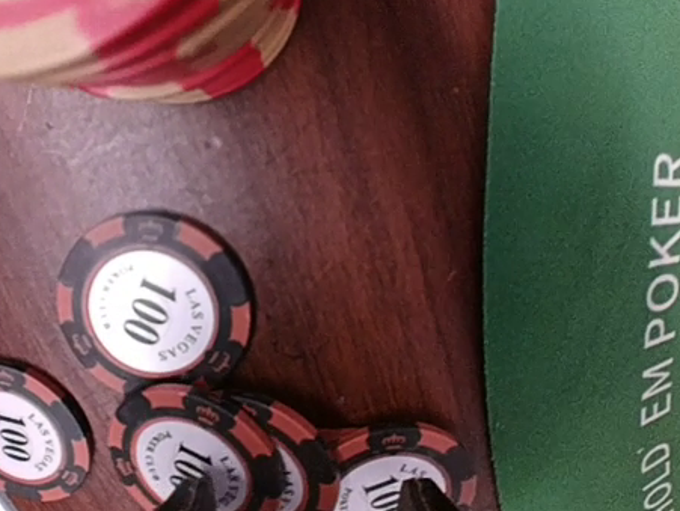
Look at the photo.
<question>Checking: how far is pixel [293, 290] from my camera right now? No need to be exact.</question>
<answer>About 10cm.</answer>
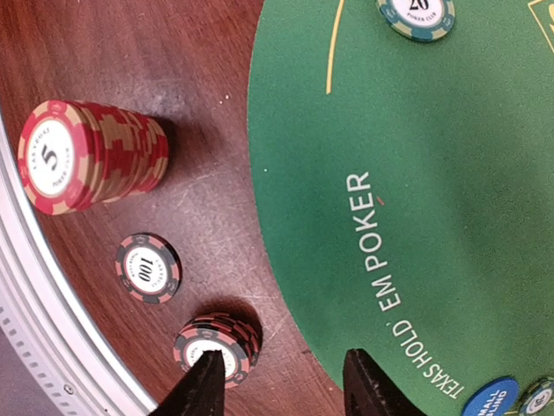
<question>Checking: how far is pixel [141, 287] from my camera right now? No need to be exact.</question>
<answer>About 15cm.</answer>
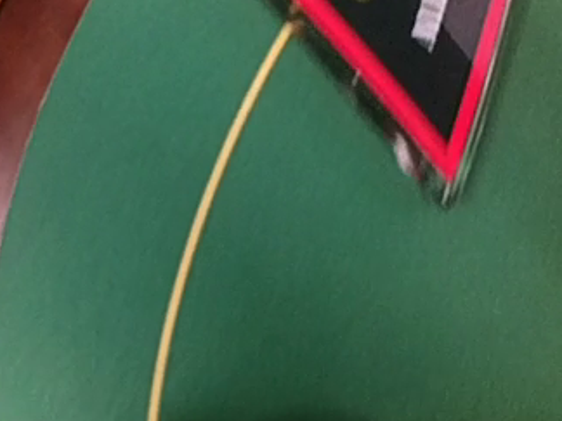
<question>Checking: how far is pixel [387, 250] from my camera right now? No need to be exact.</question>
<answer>About 11cm.</answer>
